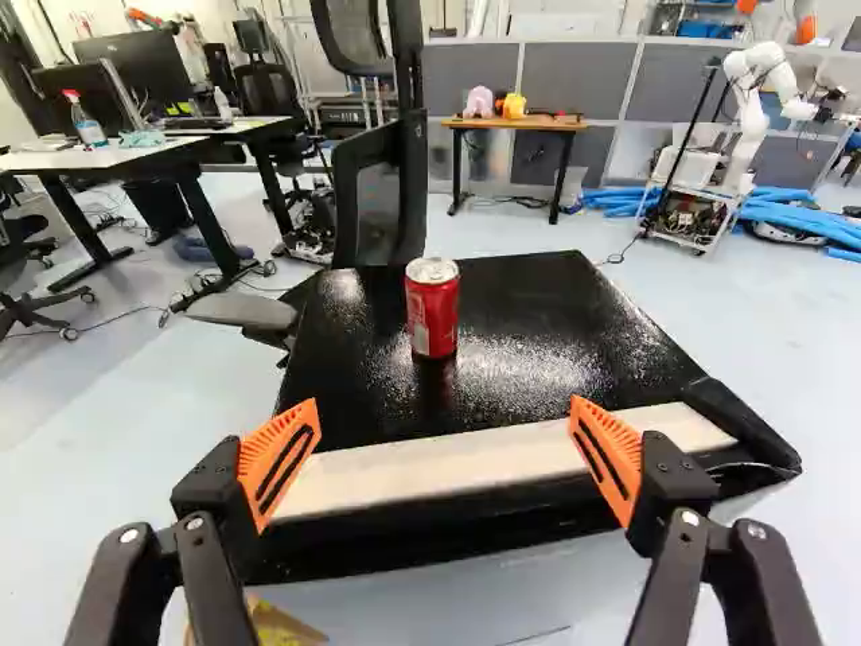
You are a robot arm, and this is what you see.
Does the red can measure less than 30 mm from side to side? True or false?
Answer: false
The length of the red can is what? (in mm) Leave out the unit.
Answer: 112
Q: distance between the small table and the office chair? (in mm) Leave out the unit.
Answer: 2128
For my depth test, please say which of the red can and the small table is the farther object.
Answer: small table
